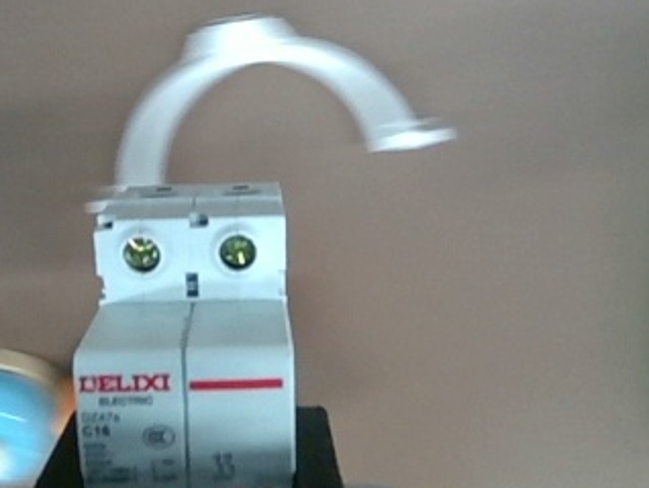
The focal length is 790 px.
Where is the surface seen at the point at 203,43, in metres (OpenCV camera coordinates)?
(-0.052, -0.086, 0.330)

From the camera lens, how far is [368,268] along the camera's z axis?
1.303ft

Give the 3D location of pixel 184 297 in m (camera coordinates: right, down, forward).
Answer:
(-0.026, 0.010, 0.146)

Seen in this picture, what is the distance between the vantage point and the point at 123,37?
0.326 metres

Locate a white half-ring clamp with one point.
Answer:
(250, 41)

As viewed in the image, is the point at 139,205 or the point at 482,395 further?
the point at 482,395

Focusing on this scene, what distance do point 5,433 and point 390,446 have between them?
0.204 meters

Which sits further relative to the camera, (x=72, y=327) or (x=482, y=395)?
(x=482, y=395)

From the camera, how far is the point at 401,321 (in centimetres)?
41.4

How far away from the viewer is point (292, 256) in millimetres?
388

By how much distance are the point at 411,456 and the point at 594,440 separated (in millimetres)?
105

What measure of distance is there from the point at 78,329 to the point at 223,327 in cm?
27.4

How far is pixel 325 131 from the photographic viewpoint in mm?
360

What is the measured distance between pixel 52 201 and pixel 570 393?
293mm

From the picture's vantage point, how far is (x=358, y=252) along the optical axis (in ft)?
1.286

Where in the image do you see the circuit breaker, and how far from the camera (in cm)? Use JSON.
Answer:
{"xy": [188, 364], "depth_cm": 13.0}

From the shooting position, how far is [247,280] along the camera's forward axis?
147 mm

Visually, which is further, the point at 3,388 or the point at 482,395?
the point at 482,395

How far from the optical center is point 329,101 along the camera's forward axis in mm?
354
